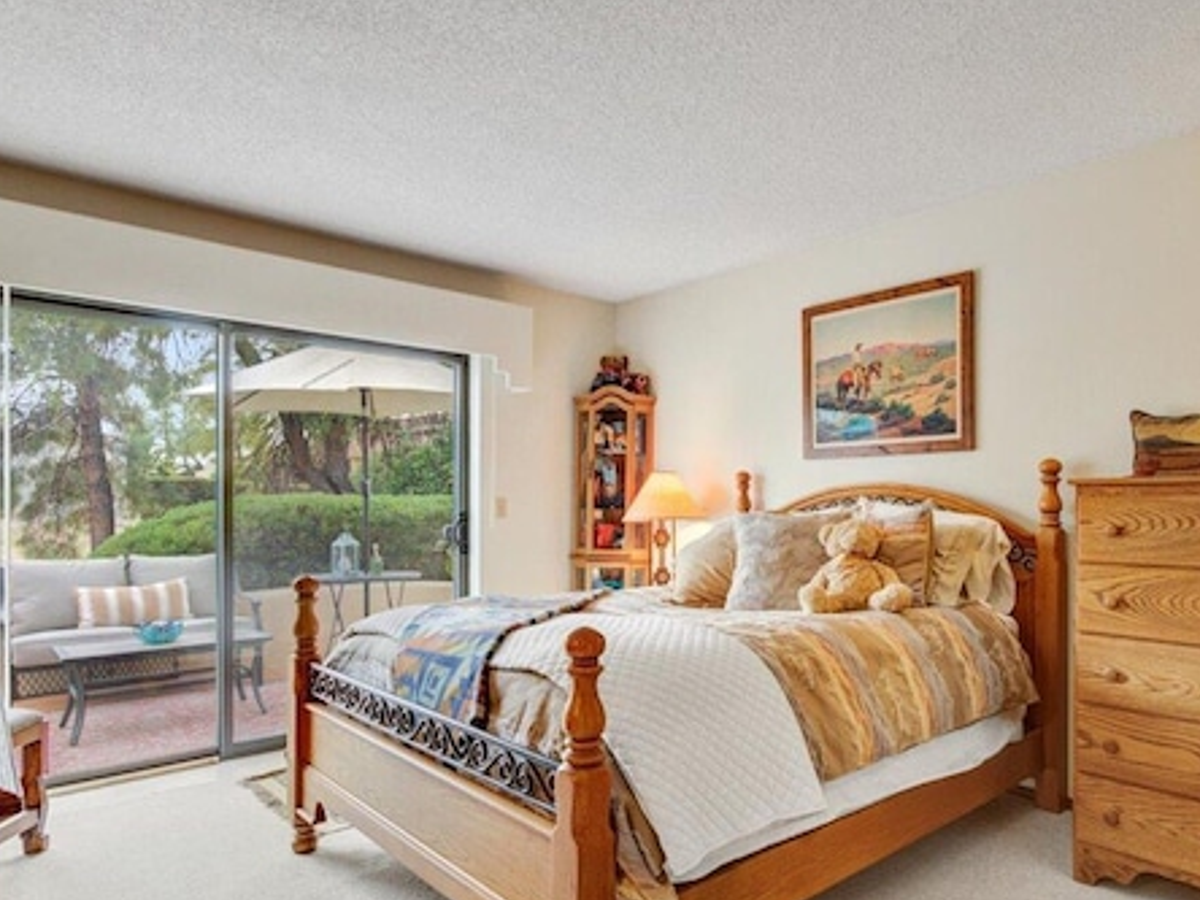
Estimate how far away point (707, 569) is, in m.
3.30
